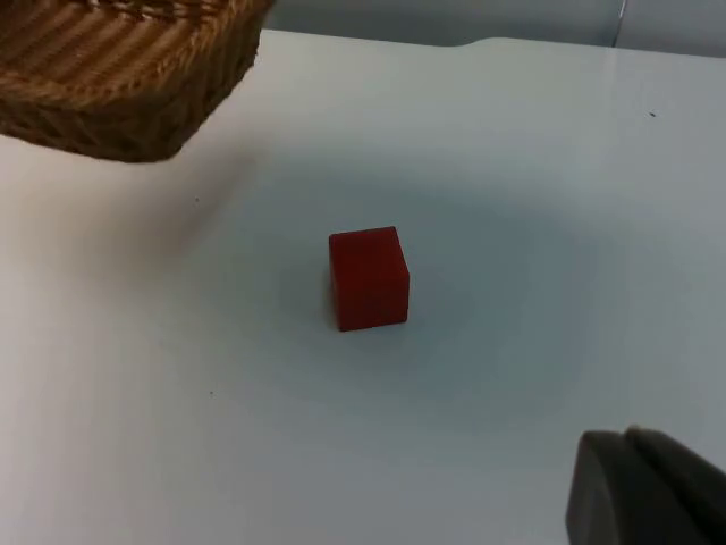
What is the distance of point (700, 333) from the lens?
0.482 m

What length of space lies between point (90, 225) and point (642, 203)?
0.452 metres

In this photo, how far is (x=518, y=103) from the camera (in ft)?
2.206

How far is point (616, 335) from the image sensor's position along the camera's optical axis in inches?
18.97

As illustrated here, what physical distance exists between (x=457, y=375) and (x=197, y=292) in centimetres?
20.2

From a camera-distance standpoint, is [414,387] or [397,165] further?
[397,165]

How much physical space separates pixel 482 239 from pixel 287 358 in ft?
0.613

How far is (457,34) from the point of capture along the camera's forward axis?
2.584ft

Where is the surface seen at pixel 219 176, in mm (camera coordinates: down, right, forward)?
(-101, -124, 606)

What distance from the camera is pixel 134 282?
52.4cm

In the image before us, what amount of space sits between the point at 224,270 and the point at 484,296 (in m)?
0.198

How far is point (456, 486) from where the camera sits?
1.343 feet

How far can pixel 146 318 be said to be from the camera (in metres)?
0.500

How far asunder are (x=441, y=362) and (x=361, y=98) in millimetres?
327

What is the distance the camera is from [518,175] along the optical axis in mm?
600

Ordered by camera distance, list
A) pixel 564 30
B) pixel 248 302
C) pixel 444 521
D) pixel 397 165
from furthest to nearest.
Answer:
1. pixel 564 30
2. pixel 397 165
3. pixel 248 302
4. pixel 444 521

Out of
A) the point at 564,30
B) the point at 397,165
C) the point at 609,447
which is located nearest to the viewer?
the point at 609,447

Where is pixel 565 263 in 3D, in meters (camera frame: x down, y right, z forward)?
(-0.022, 0.155, 0.528)

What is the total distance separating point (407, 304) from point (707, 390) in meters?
0.201

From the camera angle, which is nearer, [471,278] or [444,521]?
[444,521]

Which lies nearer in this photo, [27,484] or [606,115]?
[27,484]

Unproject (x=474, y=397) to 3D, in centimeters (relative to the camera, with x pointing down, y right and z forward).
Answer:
(6.9, 7.3, 45.0)

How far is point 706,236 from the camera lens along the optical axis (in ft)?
1.789
